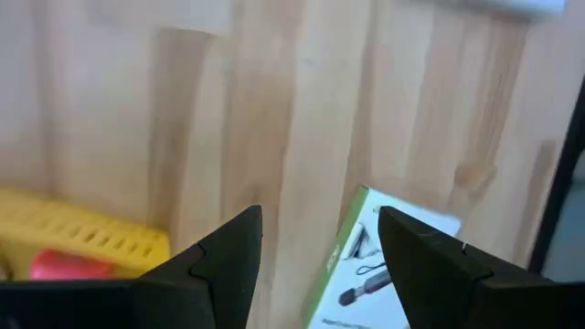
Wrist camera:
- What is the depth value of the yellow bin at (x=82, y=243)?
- about 182 millimetres
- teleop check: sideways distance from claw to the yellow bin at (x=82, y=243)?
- 143 millimetres left
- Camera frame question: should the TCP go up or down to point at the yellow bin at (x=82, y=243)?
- down
